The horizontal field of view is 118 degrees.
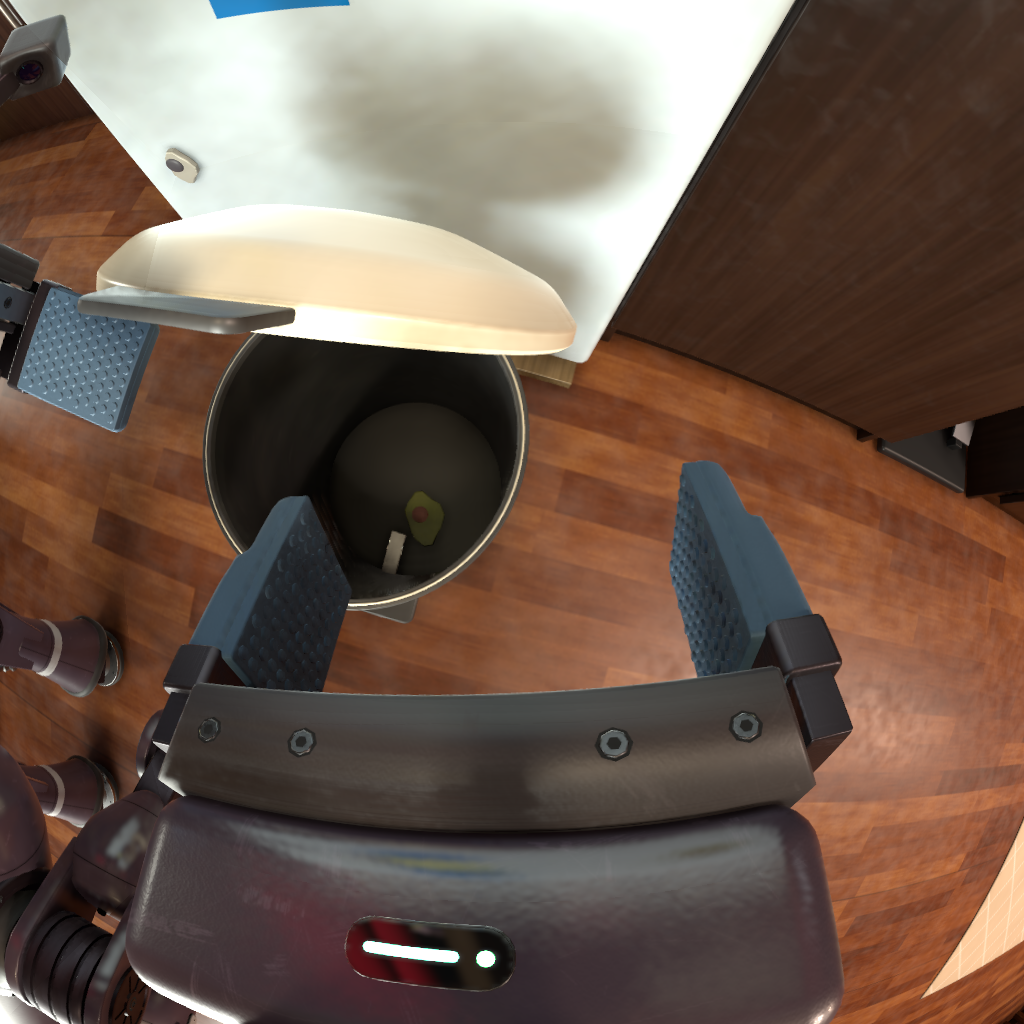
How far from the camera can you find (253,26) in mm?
175

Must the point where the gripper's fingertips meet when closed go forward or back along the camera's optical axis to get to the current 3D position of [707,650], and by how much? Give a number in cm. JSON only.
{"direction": "back", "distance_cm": 3.0}

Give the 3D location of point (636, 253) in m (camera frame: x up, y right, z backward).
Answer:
(0.218, 0.105, -0.372)

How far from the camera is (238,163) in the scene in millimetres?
326

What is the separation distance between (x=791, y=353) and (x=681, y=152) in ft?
1.231

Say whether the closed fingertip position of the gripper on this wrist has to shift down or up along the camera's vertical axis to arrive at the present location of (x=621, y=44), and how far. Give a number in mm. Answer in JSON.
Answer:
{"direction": "up", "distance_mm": 254}

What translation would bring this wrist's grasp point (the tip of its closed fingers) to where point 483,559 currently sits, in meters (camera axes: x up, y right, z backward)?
(-0.059, -0.035, -0.545)

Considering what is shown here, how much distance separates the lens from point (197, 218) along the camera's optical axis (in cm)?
15.3

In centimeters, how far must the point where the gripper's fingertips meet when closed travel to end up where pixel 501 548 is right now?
54.9

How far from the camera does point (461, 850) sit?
49 mm

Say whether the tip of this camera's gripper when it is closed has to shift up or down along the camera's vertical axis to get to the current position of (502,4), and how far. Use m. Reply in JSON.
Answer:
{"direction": "up", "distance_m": 0.272}

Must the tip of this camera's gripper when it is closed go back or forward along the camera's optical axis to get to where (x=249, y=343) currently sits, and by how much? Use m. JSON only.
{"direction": "forward", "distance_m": 0.201}

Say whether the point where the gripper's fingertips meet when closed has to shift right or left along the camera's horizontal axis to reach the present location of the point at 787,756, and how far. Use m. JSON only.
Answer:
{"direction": "right", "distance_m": 0.039}

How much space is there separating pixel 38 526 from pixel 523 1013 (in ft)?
3.489

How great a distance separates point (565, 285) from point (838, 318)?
0.980 feet

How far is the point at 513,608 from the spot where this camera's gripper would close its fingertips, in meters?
0.557

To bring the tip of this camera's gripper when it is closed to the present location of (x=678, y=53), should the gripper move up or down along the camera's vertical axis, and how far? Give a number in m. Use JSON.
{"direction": "up", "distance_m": 0.247}

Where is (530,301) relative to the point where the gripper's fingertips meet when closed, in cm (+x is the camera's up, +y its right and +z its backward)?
(8.7, 1.1, -4.9)

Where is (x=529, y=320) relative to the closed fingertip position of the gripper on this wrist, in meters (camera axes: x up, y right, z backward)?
(0.077, 0.011, -0.043)

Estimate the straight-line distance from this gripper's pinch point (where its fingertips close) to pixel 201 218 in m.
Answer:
0.178
